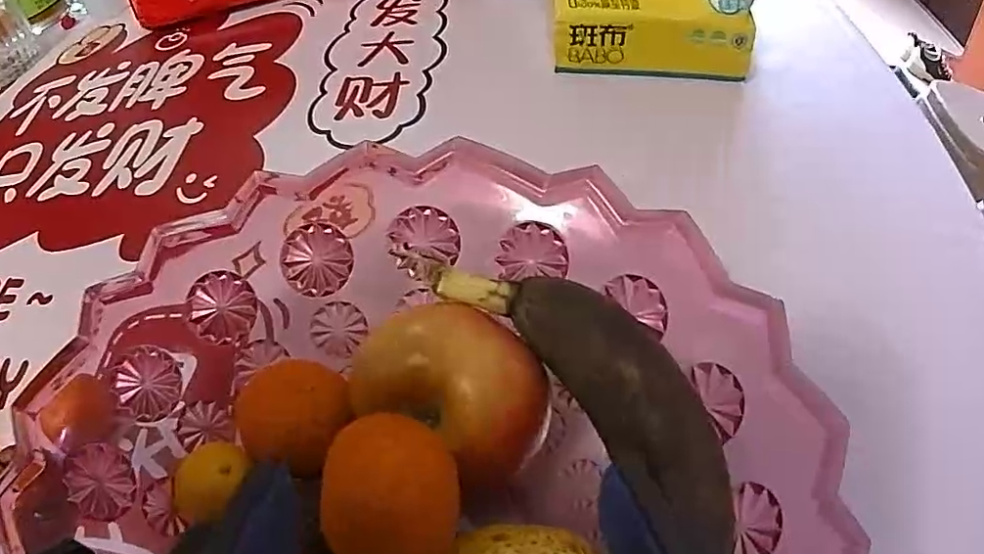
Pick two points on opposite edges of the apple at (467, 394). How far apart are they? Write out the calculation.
Real size ≈ 6.2 cm
Endpoints: (373, 331), (538, 442)
Apparent size = sqrt((538 - 373)^2 + (442 - 331)^2) = 199 px
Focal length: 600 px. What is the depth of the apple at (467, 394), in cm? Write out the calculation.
Depth = focal length * real size / apparent size = 600 * 6.2 / 199 = 18.7 cm
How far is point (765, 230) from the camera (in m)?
0.272
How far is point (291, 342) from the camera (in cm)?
23.1
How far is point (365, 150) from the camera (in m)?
0.221
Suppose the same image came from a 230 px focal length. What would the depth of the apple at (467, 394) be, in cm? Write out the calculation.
Depth = focal length * real size / apparent size = 230 * 6.2 / 199 = 7.2 cm
